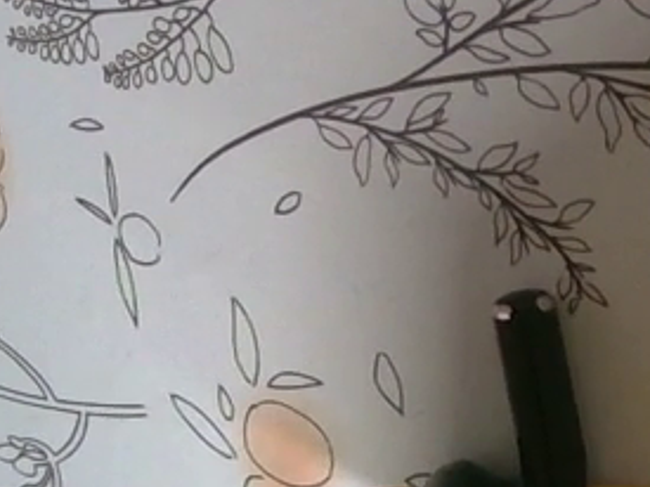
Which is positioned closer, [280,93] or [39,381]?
[280,93]

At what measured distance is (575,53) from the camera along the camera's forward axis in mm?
79

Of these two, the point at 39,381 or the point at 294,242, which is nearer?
the point at 294,242

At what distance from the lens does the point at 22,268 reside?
13.2 centimetres

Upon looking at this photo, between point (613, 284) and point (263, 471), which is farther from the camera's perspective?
point (263, 471)

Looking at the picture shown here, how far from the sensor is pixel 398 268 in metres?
0.096

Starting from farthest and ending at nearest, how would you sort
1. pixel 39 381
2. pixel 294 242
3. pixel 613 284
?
pixel 39 381
pixel 294 242
pixel 613 284

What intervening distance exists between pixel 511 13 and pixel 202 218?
4.6cm

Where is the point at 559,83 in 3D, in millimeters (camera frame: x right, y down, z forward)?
(21, -14, 81)

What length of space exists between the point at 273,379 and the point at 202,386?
1.1cm

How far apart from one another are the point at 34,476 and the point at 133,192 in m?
0.051

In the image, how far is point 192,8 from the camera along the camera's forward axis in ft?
0.337

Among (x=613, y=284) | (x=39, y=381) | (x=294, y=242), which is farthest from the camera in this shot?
(x=39, y=381)

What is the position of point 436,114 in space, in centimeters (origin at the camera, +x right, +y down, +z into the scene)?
(1.1, -1.2, 8.9)

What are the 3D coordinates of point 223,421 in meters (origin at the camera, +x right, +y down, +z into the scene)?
(-0.012, 0.021, 0.118)

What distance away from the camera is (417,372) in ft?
0.323

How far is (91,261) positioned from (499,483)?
0.194 ft

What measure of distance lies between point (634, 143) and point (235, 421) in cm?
6.2

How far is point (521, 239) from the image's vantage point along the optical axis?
3.43 inches

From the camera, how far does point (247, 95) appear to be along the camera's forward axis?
10.2cm

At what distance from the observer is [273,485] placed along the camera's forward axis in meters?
0.116

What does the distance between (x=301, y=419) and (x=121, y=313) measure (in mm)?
28

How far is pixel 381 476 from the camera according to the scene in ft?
0.346
